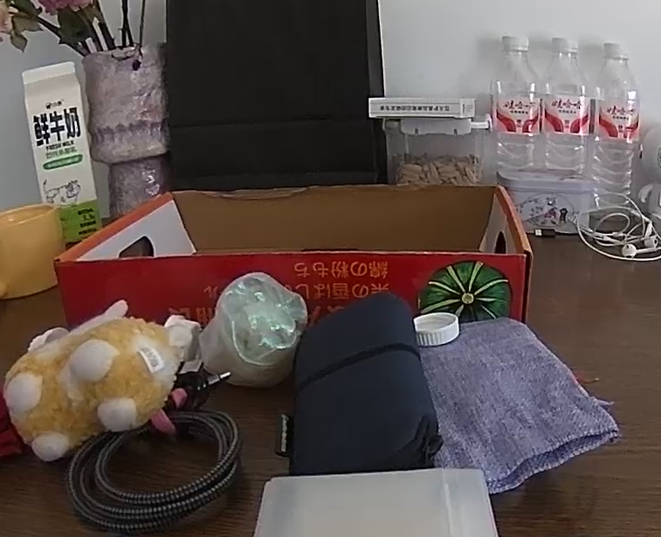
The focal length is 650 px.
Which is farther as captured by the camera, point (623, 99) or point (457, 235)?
point (623, 99)

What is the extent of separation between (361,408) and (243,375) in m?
0.111

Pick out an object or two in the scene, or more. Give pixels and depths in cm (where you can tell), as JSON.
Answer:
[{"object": "purple cloth", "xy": [514, 403], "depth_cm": 29.6}, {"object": "dark navy pouch", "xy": [361, 386], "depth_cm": 30.0}, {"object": "coiled braided cable", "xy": [152, 469]}, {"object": "yellow plush toy", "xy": [95, 386], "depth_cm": 29.6}, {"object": "open red cardboard box", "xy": [296, 272], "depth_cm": 41.7}, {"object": "crumpled clear wrapper", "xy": [254, 329]}]

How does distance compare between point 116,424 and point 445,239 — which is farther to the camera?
point 445,239

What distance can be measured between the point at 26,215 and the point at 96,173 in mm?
224

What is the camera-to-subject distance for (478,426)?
288 mm

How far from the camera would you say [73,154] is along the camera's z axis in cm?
77.5

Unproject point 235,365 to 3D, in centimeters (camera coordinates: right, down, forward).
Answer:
(-5.5, 5.5, 37.2)

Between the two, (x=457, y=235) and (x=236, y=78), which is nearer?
(x=457, y=235)

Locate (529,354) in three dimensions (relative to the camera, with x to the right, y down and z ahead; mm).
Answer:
(106, 44, 333)

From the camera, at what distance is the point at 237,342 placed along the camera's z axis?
1.204 feet

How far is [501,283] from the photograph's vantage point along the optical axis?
397 mm

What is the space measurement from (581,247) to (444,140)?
193mm

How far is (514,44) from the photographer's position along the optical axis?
74.7 cm

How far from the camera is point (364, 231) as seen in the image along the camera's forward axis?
0.636 metres

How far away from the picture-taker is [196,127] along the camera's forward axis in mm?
785

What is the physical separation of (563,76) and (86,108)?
605 millimetres

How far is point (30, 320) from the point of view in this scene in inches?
21.32
